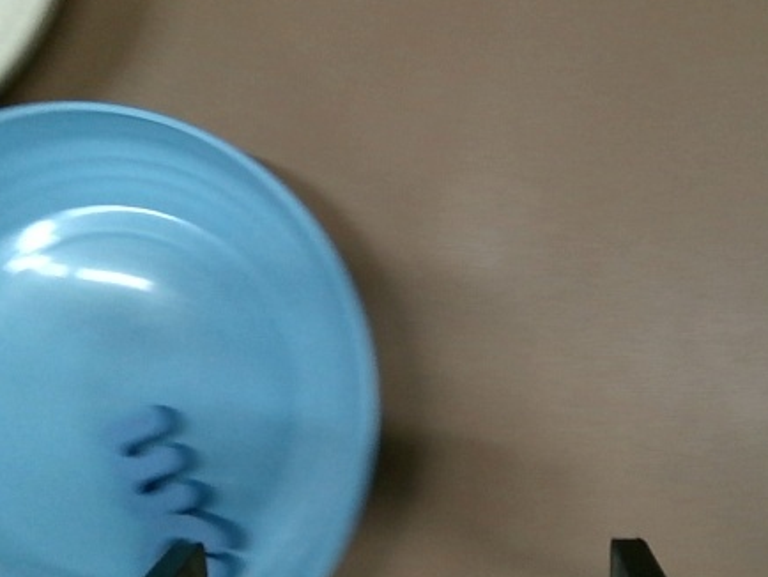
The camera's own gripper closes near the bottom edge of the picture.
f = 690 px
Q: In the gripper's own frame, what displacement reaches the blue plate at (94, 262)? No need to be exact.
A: Move the gripper 12 cm to the left, 6 cm up and 9 cm forward.
